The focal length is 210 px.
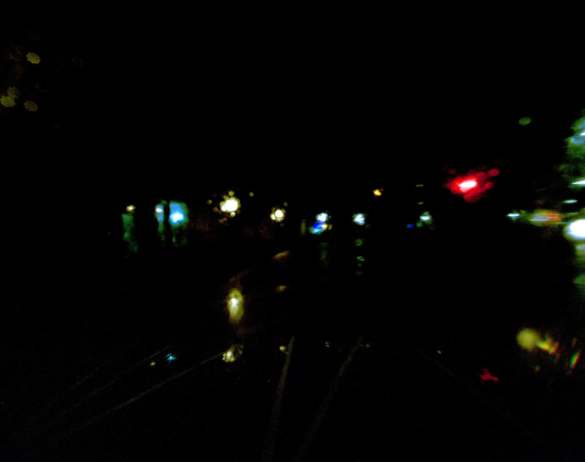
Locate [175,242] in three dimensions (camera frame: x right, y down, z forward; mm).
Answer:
(-8031, 636, 13907)

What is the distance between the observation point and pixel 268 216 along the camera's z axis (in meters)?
26.3

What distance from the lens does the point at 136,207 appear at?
411 inches

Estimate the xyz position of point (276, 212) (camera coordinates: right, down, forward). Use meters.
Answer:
(-2.29, -2.80, 27.36)

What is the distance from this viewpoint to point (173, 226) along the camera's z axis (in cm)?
1301

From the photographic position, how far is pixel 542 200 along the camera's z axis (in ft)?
153

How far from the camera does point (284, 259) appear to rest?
1244 cm

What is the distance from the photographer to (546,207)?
1852 inches

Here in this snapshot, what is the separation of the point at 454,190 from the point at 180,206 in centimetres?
1491

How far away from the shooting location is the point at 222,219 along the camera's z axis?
60.2 feet

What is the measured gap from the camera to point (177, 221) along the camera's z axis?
46.2ft

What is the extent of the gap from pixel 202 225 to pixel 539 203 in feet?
225

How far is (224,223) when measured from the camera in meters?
18.4

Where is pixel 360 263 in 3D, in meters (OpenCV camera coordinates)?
(3.31, 1.47, 10.16)

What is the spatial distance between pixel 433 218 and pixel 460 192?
45.1 metres
